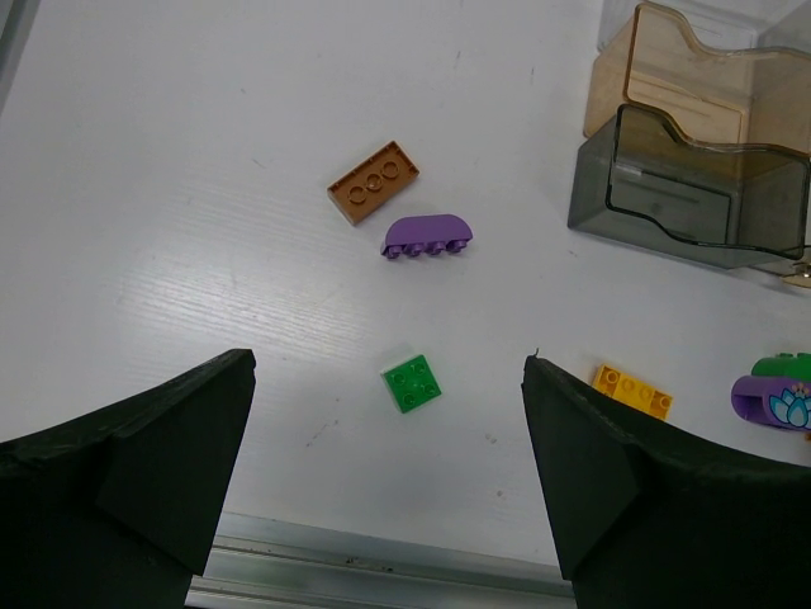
[request] If motion from the yellow lego @ column 615, row 383's position to the green lego @ column 412, row 383's position continued one more equal step, would it end up to the right or left of the green lego @ column 412, row 383?
[reply] left
[request] Once the image is turned upside down by a half-turn rotation, is the yellow lego @ column 615, row 383 on the left or right of the green lego @ column 412, row 383?
[reply] left
